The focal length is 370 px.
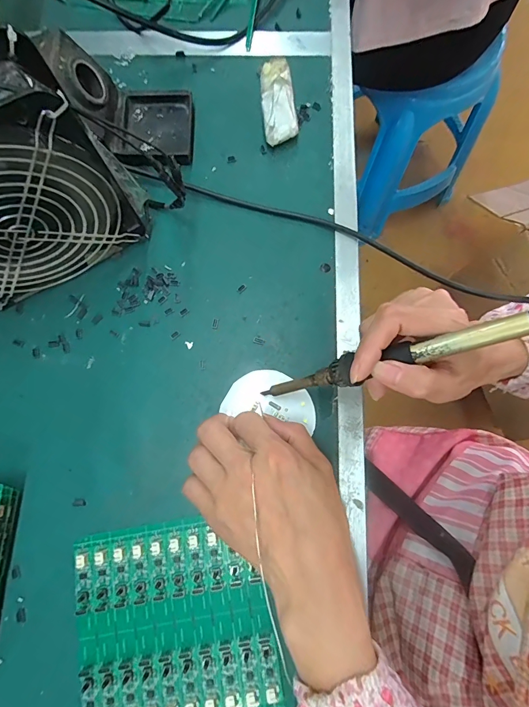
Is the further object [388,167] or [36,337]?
[388,167]

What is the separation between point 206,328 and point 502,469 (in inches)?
13.50

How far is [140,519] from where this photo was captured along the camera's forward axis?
0.28 meters

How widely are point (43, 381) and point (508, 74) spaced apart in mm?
1605

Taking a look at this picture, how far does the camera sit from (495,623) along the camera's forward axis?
251 mm

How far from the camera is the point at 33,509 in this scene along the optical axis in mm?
289

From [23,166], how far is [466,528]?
1.491ft

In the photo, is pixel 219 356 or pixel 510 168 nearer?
pixel 219 356

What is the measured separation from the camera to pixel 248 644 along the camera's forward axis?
26.2 cm

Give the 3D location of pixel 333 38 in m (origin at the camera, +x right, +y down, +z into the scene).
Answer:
(0.071, -0.320, 0.370)

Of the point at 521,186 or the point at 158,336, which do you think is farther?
the point at 521,186

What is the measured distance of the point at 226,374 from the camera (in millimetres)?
305

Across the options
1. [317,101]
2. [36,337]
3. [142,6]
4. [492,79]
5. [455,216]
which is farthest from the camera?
[455,216]

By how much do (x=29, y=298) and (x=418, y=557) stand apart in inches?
17.30

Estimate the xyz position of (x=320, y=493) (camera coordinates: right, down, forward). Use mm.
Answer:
(36, 88, 231)

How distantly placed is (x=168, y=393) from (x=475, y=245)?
1069 millimetres

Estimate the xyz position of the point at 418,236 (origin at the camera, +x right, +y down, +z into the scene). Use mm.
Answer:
(464, -352, 1095)

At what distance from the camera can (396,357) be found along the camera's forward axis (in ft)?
0.74

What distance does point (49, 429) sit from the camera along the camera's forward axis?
30.3 cm

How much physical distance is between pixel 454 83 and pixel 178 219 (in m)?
0.72

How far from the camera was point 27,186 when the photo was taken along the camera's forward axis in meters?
0.23

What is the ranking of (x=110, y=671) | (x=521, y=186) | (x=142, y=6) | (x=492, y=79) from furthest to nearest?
1. (x=521, y=186)
2. (x=492, y=79)
3. (x=142, y=6)
4. (x=110, y=671)

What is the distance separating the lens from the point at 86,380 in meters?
0.31
